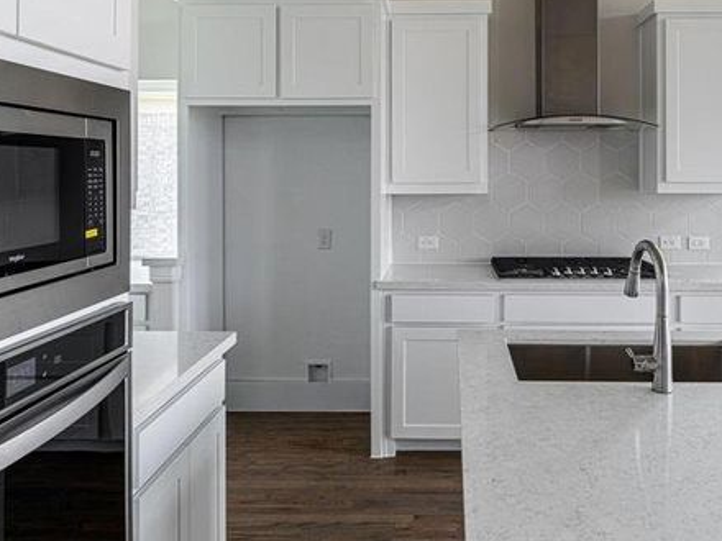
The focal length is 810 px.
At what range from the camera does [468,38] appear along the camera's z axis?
3.99 metres

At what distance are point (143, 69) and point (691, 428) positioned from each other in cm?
384

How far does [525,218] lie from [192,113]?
185cm

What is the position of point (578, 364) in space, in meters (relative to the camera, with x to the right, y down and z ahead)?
(0.63, 0.27, 2.30)

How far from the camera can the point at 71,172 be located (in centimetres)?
136

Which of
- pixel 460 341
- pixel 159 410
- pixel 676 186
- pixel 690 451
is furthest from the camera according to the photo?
pixel 676 186

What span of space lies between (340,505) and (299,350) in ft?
4.55

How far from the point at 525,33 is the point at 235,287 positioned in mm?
2156

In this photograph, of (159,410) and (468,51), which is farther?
(468,51)

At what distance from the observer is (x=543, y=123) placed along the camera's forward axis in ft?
13.0

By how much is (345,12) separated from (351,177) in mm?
993

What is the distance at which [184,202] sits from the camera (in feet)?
13.8

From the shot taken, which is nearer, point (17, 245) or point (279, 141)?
point (17, 245)

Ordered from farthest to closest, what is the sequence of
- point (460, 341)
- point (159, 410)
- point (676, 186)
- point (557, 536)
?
point (676, 186) > point (460, 341) > point (159, 410) > point (557, 536)

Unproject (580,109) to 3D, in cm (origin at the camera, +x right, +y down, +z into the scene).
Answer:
(111, -82, 395)

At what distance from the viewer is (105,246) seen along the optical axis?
1.51 m

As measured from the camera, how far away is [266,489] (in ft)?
11.8

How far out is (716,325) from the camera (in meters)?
3.73

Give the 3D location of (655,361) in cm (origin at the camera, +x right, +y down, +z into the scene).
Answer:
(67, 21, 180)

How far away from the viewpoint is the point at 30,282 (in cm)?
125

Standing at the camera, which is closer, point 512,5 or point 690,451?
point 690,451

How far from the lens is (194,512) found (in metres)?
2.28

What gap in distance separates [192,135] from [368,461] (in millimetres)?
1841
